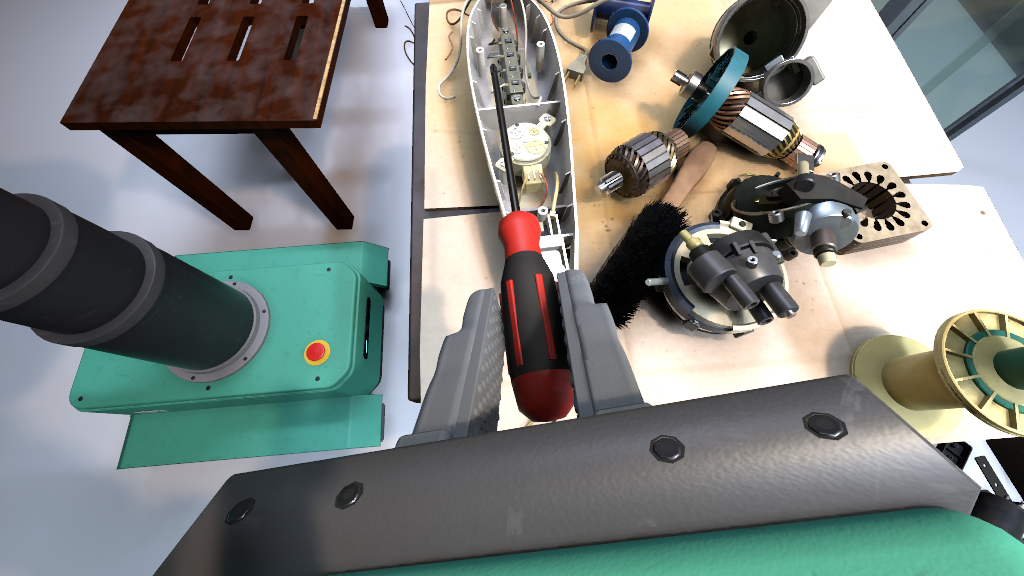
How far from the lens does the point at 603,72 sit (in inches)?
15.51

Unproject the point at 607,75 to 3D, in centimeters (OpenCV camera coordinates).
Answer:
(9.9, -22.0, 39.5)

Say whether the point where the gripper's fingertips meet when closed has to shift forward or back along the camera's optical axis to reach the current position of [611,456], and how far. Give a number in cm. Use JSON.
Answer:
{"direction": "back", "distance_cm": 9.7}

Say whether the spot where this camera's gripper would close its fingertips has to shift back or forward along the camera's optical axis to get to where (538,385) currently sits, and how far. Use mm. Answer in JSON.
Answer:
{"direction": "back", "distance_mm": 26}

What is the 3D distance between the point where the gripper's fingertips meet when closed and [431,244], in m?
0.202

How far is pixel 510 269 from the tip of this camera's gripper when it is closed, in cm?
1.5

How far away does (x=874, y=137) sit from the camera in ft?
1.216

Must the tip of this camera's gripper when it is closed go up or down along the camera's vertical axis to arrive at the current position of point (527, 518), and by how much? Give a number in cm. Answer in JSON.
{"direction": "down", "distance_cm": 2.6}

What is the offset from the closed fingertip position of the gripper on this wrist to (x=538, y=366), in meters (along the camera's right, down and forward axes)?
(0.002, 0.021, -0.024)

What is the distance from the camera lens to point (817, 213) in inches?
10.35

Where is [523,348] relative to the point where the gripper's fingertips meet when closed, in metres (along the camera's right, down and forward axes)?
(-0.003, 0.016, -0.020)

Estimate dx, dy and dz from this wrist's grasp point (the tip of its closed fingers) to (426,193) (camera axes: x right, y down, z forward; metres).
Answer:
(-0.086, -0.093, 0.201)

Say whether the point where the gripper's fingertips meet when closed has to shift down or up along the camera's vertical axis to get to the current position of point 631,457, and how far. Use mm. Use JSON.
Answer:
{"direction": "down", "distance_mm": 19}

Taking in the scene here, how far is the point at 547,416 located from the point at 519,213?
8.2 cm

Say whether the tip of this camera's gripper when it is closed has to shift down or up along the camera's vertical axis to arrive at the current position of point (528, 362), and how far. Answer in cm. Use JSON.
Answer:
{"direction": "down", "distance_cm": 2.0}

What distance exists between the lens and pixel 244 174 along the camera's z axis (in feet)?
3.775

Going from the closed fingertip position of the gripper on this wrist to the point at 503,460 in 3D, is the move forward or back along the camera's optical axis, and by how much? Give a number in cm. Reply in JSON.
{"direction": "back", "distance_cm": 9.2}

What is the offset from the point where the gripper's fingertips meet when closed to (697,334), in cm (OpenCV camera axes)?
(13.9, 3.1, 14.9)

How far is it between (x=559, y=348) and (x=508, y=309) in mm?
24

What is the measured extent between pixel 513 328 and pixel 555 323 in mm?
15
